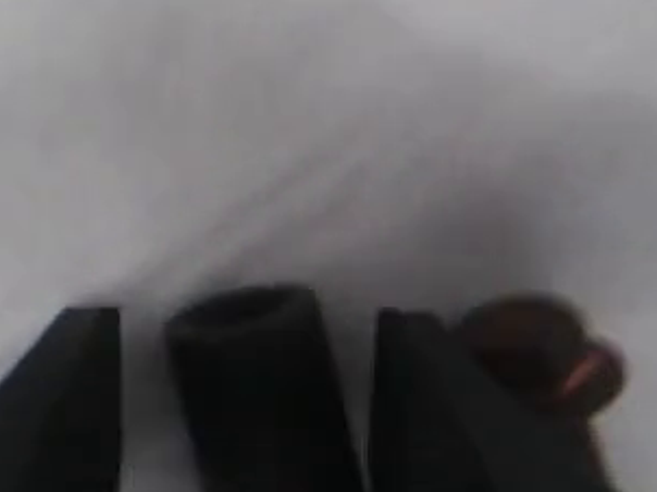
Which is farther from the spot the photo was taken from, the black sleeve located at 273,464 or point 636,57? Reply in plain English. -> The farther one is point 636,57.
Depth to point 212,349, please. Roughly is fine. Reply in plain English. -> 11 cm.
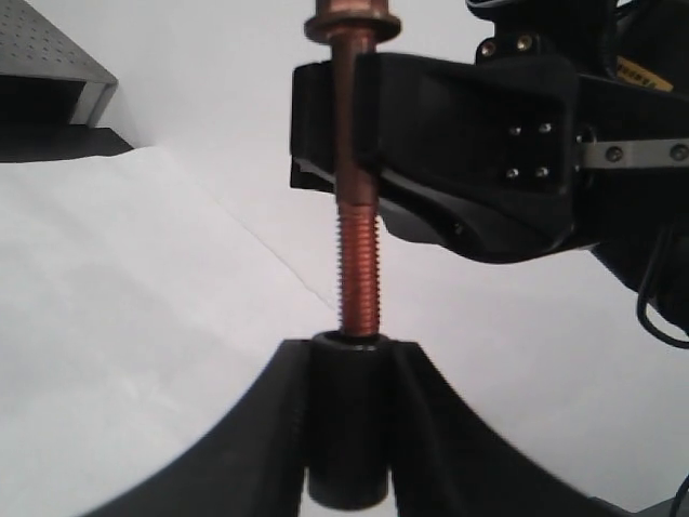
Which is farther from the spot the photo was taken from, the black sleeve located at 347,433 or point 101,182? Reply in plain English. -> The farther one is point 101,182.
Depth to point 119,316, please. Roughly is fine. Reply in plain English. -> 51 cm.
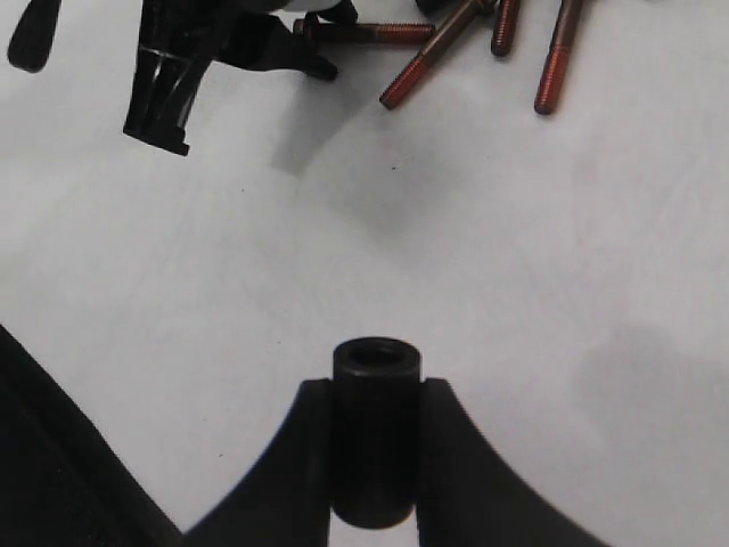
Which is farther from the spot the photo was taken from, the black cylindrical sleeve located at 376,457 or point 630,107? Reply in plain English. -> The farther one is point 630,107.
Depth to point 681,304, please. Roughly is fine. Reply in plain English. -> 22 cm.
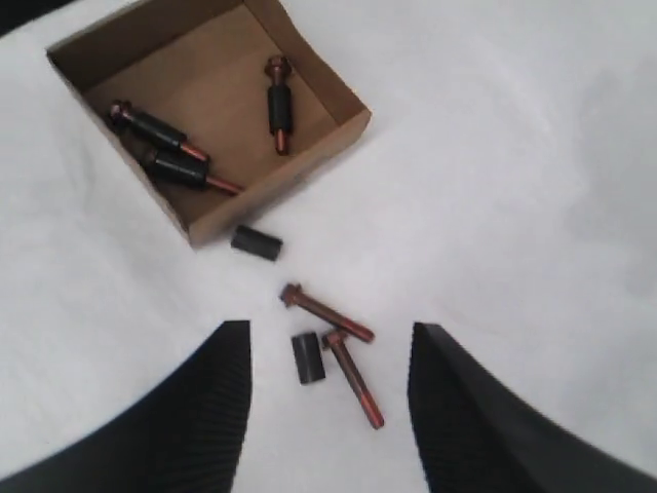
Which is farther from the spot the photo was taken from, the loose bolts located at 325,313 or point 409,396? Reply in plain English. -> The farther one is the loose bolts located at 325,313.
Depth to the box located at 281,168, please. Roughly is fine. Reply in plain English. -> 32 cm.
